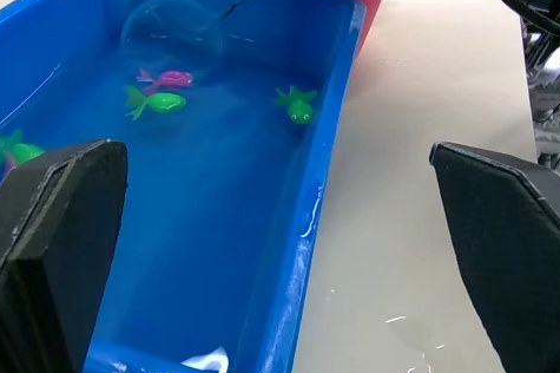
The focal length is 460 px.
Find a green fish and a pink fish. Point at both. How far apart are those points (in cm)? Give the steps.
Green fish: pixel (165, 103), depth ~ 31.0 cm
Pink fish: pixel (173, 79), depth ~ 33.6 cm
Difference across the image ~ 2.2 cm
Depth difference = 33.6 - 31.0 = 2.6 cm
Total distance = sqrt(difference across the image**2 + depth difference**2) = sqrt(2.2**2 + 2.6**2) = 3.4 cm
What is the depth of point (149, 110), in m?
0.313
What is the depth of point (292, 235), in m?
0.178
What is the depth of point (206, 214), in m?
0.256
